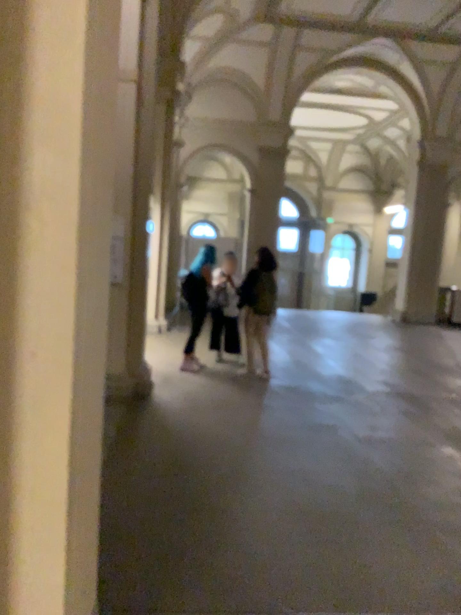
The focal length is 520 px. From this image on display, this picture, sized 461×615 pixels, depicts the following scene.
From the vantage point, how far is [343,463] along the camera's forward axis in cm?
397

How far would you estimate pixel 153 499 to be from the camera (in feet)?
10.5

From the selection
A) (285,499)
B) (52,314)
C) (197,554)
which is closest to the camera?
(52,314)

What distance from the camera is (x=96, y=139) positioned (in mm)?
1413

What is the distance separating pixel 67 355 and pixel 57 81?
0.65 meters

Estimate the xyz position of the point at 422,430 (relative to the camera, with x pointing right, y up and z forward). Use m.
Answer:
(1.78, -1.16, 4.84)

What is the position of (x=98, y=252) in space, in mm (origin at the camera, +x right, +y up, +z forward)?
(-407, 164, 1595)

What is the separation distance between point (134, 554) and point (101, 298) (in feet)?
5.17

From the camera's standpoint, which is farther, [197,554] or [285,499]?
[285,499]

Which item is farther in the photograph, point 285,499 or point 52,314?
point 285,499

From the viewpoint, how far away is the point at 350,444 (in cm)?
437

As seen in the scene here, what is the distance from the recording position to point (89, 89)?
4.27 feet

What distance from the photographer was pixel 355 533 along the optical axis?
2.96 meters

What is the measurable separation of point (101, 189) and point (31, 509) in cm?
90

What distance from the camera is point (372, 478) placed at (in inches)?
148

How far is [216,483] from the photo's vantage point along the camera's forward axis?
349 centimetres

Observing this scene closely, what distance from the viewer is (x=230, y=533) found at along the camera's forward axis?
2.88 m

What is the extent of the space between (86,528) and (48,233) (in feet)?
3.27

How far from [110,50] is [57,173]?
0.50 m

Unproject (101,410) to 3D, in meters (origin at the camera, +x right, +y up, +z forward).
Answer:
(-0.45, -0.36, 1.80)

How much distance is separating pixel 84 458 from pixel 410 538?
7.11ft

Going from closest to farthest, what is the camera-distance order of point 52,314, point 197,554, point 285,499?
point 52,314 < point 197,554 < point 285,499
